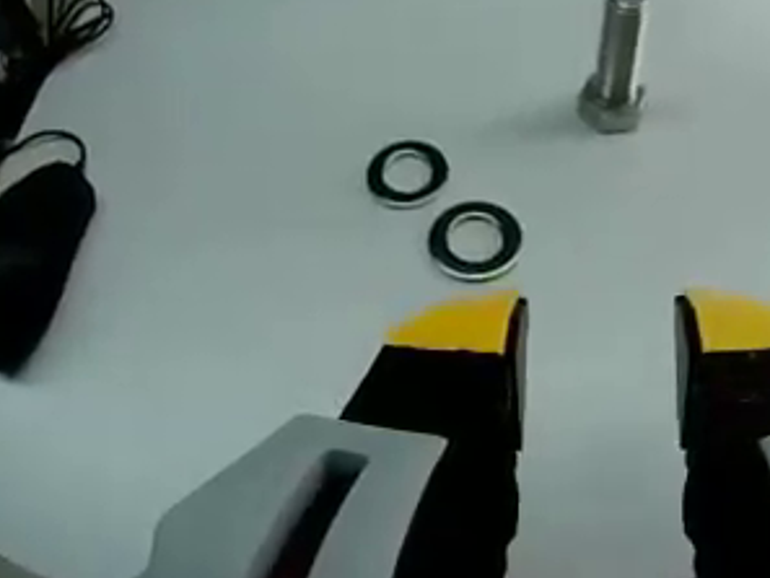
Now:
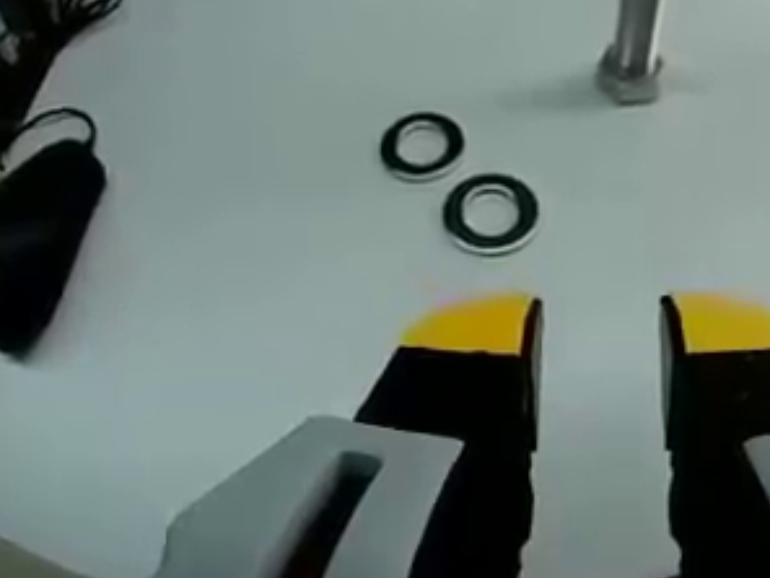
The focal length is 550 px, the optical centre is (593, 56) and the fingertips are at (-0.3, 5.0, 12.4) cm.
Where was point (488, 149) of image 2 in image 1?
[472, 177]
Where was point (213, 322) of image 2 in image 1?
[202, 341]
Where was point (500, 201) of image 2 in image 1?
[484, 228]
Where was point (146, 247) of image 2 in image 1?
[137, 271]
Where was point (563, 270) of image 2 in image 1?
[548, 294]
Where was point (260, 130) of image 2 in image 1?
[248, 156]
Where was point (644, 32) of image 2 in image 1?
[625, 62]
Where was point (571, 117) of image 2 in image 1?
[554, 146]
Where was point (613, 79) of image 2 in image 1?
[594, 108]
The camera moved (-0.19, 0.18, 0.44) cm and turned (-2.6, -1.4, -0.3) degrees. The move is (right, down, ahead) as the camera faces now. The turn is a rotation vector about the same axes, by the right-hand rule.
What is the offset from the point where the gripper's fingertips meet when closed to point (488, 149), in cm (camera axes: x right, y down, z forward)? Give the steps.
In image 1: (472, 177)
Lens distortion: small
With the camera's turn undone = (472, 177) rotated by (2.6, 1.4, 0.3) degrees = (486, 150)
Shift in x = 486 - 488 = -2 px, too small to triangulate
Depth ≈ 22.7 cm
Right of the camera = (x - centre x) · depth / focal length = (488 - 593) · 22.7 / 550 = -4.3 cm
Down from the camera = (y - centre y) · depth / focal length = (149 - 56) · 22.7 / 550 = 3.8 cm
Offset = (right, down, depth) - fingertips = (-4.3, 3.8, 22.7) - (-0.3, 5.0, 12.4) = (-4.0, -1.2, 10.3) cm
Is that point where the fingertips would close? no
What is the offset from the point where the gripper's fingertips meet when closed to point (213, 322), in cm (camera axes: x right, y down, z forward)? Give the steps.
In image 1: (202, 341)
Lens distortion: too large to triangulate
Depth ≈ 14.8 cm
Right of the camera ≈ -13.9 cm
Down from the camera ≈ 9.7 cm
Offset = (right, down, depth) - fingertips = (-13.9, 9.7, 14.8) - (-0.3, 5.0, 12.4) = (-13.6, 4.7, 2.4) cm
Is that point where the fingertips would close? no
